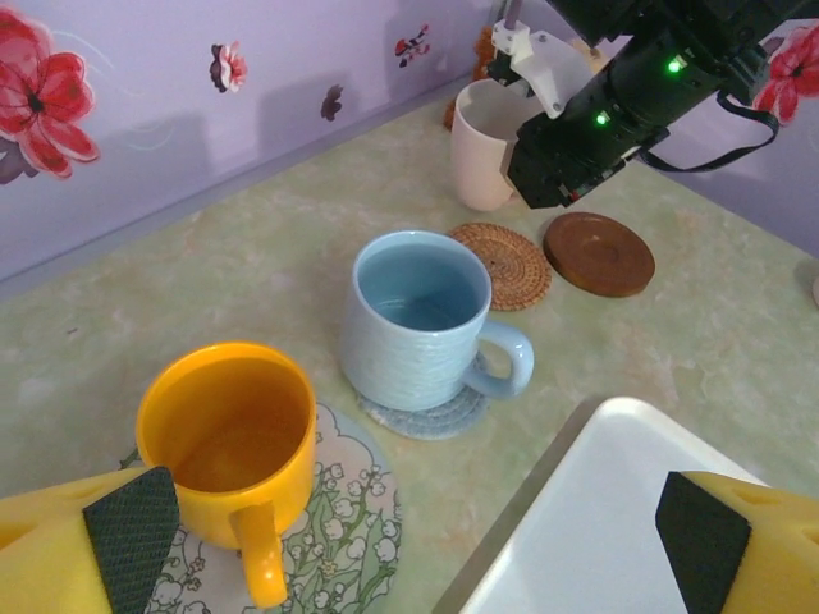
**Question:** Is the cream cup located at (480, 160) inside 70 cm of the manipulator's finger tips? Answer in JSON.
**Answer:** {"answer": true}

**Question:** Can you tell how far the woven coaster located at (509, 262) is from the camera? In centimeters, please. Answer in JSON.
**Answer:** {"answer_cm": 47.1}

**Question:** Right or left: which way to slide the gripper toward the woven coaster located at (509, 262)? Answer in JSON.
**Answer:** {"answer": "right"}

